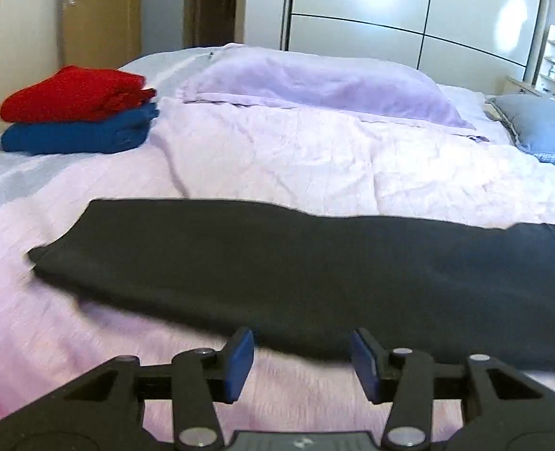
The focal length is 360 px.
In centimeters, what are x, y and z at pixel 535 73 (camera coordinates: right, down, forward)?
(175.6, -111.6, 180.9)

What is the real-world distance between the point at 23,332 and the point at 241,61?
2.570 feet

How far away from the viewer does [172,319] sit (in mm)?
256

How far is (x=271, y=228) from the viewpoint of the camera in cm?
34.7

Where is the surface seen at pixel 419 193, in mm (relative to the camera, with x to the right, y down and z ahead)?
(228, -55, 540)

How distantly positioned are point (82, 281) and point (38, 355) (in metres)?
0.08

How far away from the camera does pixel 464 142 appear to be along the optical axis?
755 mm

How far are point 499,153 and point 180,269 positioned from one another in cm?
80.5

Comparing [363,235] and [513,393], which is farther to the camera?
[363,235]

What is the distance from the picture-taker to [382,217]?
1.236 ft

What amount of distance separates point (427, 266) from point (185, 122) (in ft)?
1.83

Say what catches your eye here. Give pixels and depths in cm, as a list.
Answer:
- bed (286, 164): 57.0 cm
- dark trousers (357, 274): 30.3 cm
- leg hems (53, 255): 27.8 cm

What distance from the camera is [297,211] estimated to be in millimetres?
376

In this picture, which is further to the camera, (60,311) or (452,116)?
(452,116)

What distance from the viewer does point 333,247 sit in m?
0.33

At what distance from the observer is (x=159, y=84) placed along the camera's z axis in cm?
85.7

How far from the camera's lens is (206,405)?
0.07 m

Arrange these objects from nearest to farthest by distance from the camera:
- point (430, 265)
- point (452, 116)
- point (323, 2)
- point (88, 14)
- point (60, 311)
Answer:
point (60, 311) → point (430, 265) → point (452, 116) → point (88, 14) → point (323, 2)
